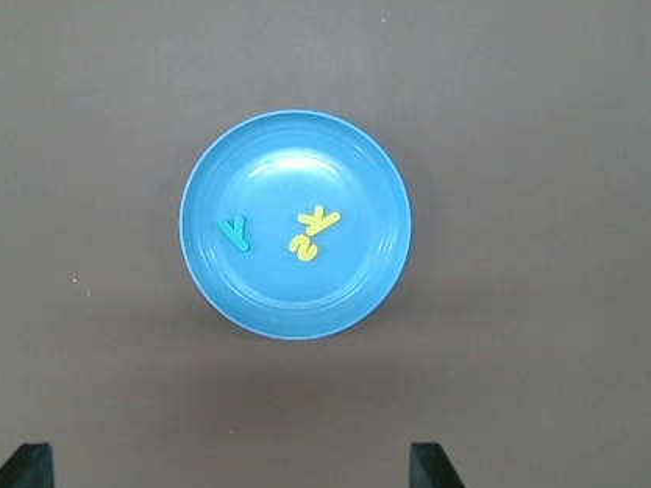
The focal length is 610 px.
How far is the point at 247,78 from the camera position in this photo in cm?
52.3

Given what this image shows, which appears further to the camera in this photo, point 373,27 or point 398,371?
point 398,371

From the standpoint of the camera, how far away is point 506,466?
57.8 cm

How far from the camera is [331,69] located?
1.724ft

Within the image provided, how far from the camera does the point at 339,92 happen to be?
528 mm

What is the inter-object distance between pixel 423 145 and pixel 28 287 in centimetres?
38.1

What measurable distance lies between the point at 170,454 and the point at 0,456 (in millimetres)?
165

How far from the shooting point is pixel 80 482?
56.2 cm

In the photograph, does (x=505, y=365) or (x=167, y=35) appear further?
(x=505, y=365)

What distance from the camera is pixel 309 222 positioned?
1.748 ft

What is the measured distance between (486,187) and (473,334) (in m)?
0.132

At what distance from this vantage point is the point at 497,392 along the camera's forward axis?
569 mm

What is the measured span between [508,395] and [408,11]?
0.354 metres

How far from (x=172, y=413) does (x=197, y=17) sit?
360mm

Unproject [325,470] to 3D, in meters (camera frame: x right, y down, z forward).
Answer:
(-0.001, 0.211, 0.571)

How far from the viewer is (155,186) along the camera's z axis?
0.531 metres

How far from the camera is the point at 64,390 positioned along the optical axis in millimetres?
550

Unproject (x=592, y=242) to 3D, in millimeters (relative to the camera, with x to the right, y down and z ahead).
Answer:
(234, -2, 555)

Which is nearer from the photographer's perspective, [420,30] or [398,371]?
[420,30]

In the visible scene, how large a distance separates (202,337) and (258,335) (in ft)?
0.170

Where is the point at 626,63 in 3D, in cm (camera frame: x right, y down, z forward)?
(25.8, -15.6, 53.7)
